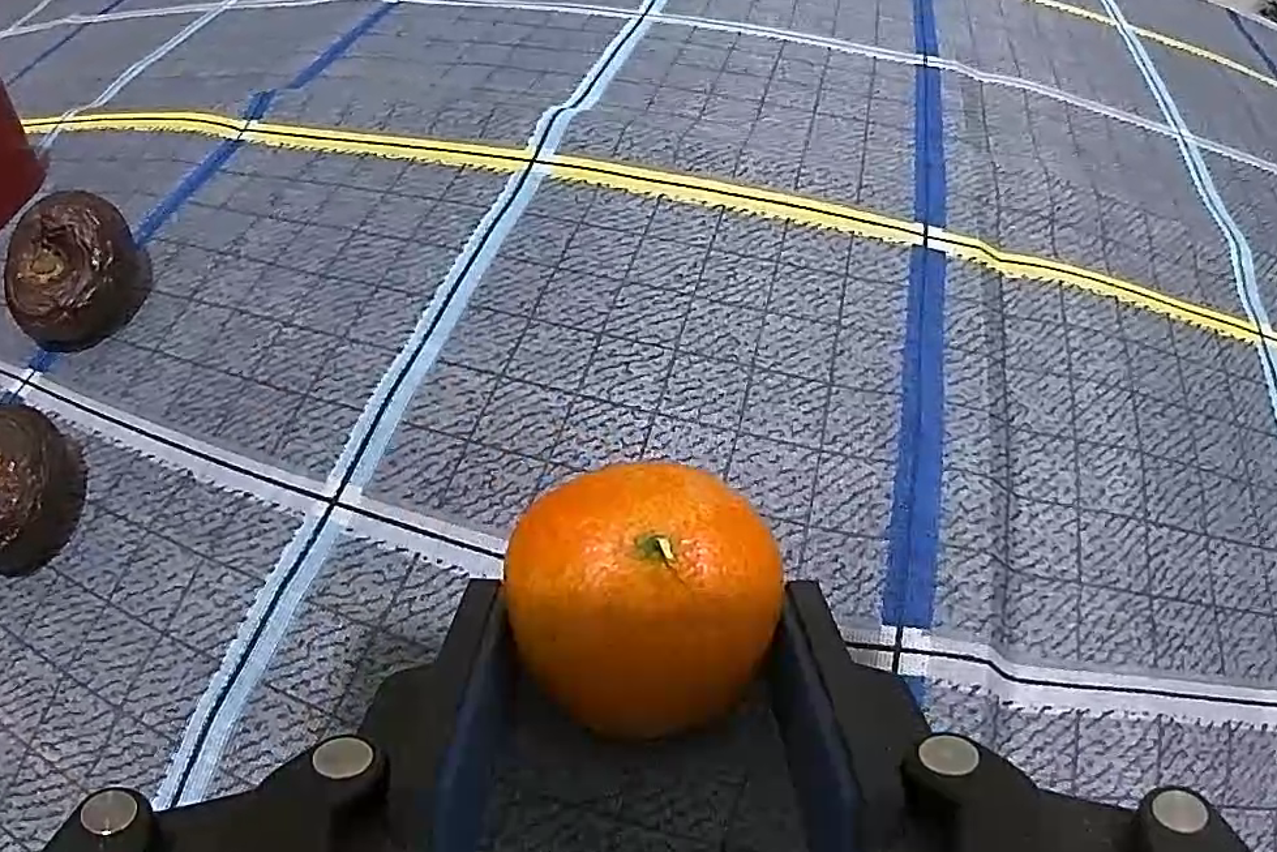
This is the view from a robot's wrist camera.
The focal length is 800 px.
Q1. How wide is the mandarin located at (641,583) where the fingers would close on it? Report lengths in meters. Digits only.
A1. 0.037

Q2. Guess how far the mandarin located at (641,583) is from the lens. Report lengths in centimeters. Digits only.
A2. 9.9

